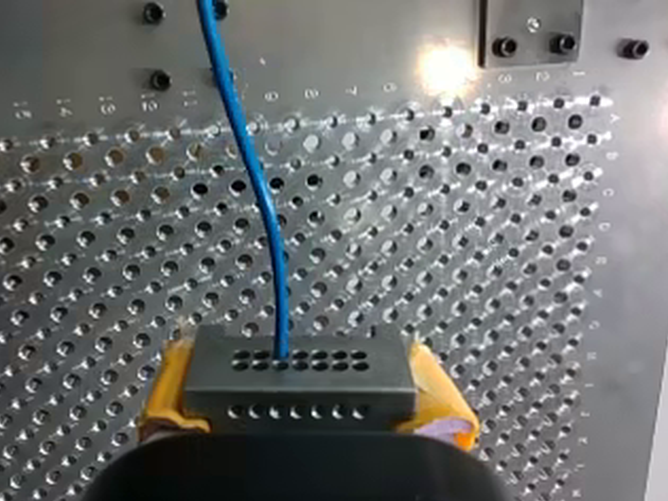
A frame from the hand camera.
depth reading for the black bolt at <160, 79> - 30.9 cm.
